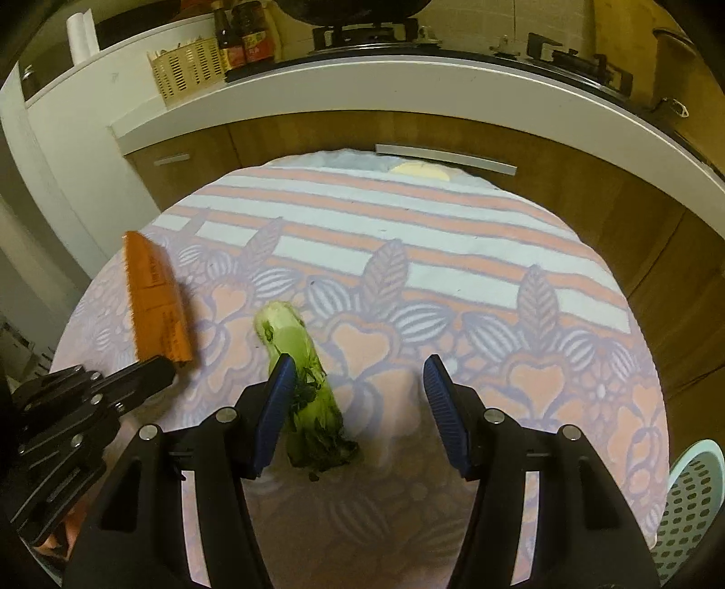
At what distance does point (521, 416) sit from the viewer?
114mm

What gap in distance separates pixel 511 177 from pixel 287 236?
0.721ft

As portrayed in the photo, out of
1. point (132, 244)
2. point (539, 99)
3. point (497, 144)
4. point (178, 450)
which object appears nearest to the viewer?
point (178, 450)

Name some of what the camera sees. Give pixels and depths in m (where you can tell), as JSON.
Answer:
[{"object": "cream slotted basket", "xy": [189, 68]}, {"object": "round table", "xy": [453, 254], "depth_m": 0.179}, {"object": "pale green perforated basket", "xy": [688, 502]}]

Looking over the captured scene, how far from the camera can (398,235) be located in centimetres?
19.5

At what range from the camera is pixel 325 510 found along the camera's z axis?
102 millimetres

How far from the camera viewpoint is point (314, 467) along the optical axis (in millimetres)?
113

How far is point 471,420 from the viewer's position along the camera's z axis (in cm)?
7.6

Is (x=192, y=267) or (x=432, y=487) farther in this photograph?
(x=192, y=267)

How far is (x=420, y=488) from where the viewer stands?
10.5 centimetres

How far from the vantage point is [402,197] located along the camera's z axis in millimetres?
219

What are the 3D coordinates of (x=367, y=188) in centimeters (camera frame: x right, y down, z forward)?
(0.5, -9.3, 23.0)

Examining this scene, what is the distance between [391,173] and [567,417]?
237mm

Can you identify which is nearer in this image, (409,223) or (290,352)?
(290,352)

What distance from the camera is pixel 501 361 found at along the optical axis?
13.3cm

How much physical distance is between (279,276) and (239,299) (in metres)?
0.032

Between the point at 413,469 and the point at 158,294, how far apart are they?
0.157 meters

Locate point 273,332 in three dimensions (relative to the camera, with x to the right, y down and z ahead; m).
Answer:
(-0.045, 0.019, 0.136)
